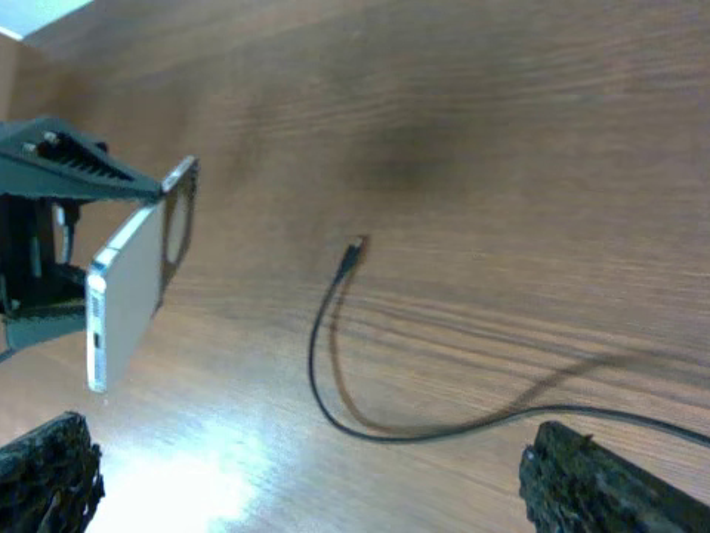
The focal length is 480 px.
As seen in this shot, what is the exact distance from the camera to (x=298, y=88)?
433 millimetres

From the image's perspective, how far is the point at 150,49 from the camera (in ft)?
1.911

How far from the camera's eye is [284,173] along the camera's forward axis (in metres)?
0.425

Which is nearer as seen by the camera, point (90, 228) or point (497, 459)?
point (497, 459)

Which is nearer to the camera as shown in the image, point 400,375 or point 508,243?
point 508,243

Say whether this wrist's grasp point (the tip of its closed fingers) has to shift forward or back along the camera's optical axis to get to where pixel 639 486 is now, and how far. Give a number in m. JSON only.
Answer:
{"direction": "back", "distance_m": 0.025}

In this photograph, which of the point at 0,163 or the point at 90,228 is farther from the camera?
the point at 90,228

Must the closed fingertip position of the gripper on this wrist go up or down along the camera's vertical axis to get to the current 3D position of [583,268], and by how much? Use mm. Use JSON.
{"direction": "up", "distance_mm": 33}

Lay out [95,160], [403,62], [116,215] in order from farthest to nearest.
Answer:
[116,215] → [403,62] → [95,160]

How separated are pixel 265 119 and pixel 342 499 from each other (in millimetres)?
333

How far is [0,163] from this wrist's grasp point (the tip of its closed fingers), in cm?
20.3

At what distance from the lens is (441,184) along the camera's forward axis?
13.51 inches

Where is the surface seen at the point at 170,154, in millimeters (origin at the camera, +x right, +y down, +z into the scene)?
(-208, -126, 526)

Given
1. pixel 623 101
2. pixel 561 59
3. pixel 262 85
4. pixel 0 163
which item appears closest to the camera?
pixel 0 163

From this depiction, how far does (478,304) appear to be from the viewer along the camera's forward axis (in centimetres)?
31.7

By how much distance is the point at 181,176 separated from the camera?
0.279 m

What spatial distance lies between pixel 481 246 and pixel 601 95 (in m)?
0.112

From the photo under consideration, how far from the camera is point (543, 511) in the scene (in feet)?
0.304

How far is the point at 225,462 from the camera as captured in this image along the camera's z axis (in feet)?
1.362

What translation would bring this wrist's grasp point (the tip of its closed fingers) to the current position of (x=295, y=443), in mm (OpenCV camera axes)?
(-40, 106, 284)

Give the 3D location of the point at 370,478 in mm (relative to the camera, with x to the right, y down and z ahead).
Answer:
(10, 150, 340)

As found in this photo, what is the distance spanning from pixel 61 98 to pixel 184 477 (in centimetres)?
60.7

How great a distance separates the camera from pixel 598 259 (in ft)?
0.934

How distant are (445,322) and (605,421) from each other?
10.5cm

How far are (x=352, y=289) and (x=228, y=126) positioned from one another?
23.0cm

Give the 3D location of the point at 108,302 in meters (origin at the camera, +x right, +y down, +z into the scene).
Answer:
(-0.104, 0.015, 0.194)

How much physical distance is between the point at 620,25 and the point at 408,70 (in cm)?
13.9
